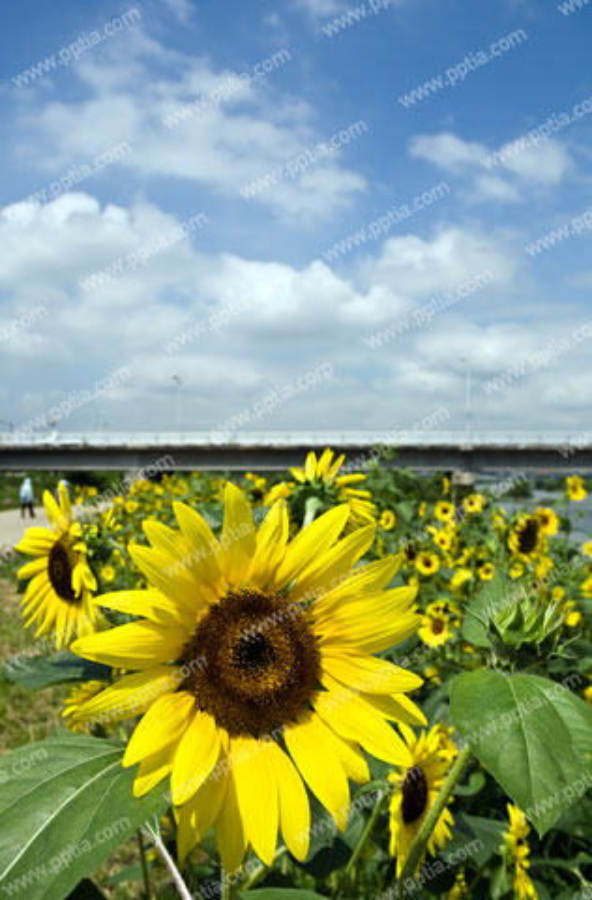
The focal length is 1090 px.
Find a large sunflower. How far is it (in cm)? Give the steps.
Position in the image: (257, 672)
Edge pixels: (235, 867), (276, 503)
Apparent size = sqrt((276 - 235)**2 + (867 - 503)**2) = 366 px
Physical size ~ 18.1 cm
Depth = focal length * physical size / apparent size = 1090 * 18.1 / 366 = 53.9 cm
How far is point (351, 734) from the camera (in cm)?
53.6
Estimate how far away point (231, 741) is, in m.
0.539
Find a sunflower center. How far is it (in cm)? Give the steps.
Position in the image: (251, 662)
Edge pixels: (242, 734), (259, 591)
Apparent size = sqrt((259 - 242)**2 + (734 - 591)**2) = 144 px
Physical size ~ 7.2 cm
Depth = focal length * physical size / apparent size = 1090 * 7.2 / 144 = 54.5 cm
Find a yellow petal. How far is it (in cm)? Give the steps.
Position in the image: (255, 794)
Edge pixels: (248, 737), (268, 865)
Apparent size = sqrt((268 - 248)**2 + (865 - 737)**2) = 130 px
Physical size ~ 6.2 cm
Depth = focal length * physical size / apparent size = 1090 * 6.2 / 130 = 52.0 cm
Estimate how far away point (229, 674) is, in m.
0.545
